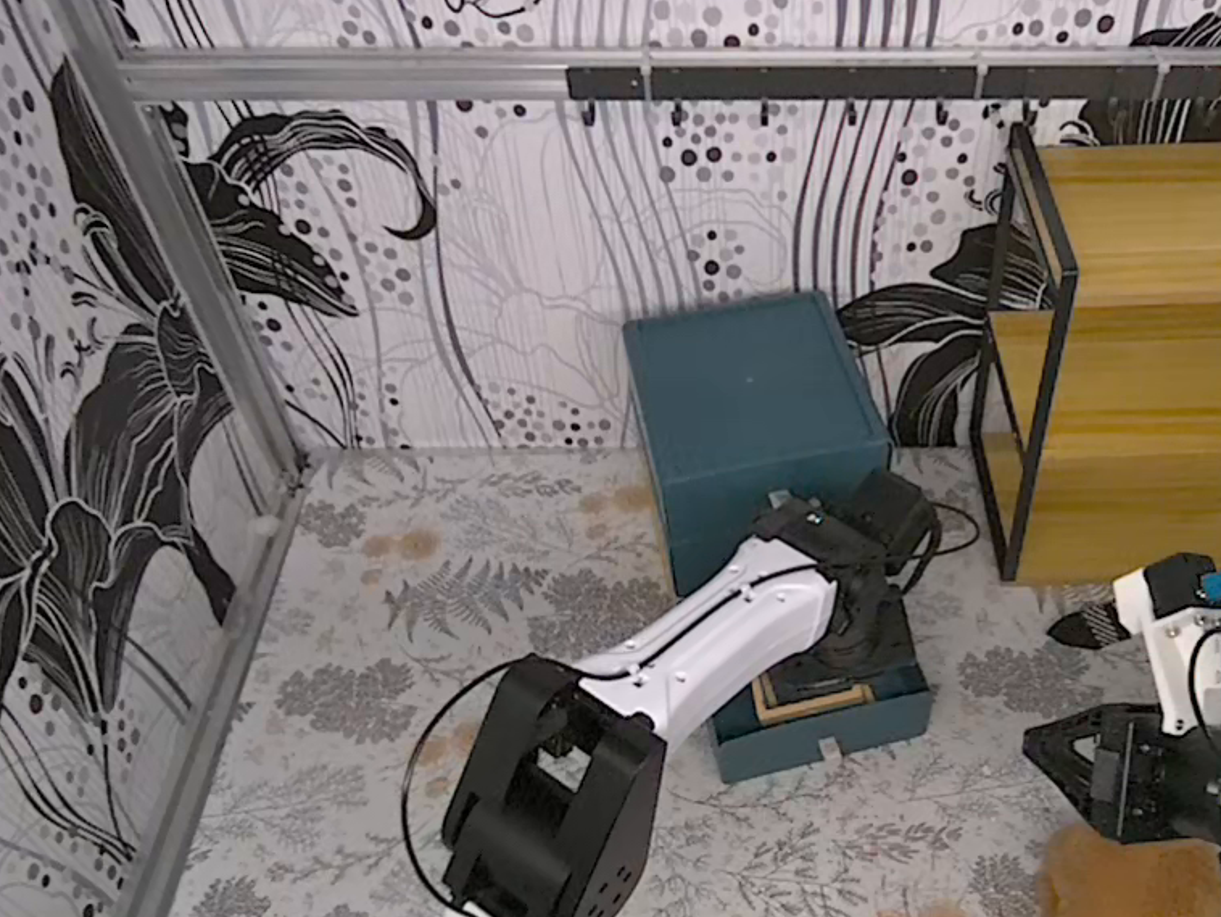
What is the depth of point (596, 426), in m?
1.24
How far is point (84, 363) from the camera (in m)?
0.93
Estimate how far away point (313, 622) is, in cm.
110.8
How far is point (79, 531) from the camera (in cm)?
92.6
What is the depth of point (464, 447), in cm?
126.7
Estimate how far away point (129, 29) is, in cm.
91.9
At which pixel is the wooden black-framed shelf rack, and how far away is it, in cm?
(1126, 408), 101.6 cm
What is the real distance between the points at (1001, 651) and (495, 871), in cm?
58.9
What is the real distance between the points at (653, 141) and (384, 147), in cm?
22.8
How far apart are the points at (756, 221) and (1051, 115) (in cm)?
27.0
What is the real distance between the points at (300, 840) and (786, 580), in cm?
52.7
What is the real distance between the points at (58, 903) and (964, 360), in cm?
92.0
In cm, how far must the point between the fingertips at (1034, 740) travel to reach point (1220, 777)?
13.8
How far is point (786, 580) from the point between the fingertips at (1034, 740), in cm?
17.2
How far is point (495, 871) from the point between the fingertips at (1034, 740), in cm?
31.0
